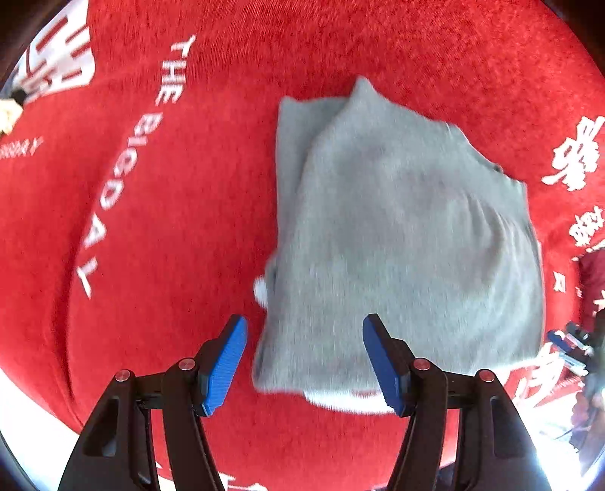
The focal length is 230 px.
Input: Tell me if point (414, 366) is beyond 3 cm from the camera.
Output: Yep
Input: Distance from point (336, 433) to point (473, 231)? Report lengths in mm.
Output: 216 mm
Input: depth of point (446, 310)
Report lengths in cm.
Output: 15.7 cm
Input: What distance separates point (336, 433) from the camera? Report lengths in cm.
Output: 14.5 cm
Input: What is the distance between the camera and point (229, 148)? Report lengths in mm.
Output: 167 mm
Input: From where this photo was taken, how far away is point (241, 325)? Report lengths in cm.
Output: 10.8 cm
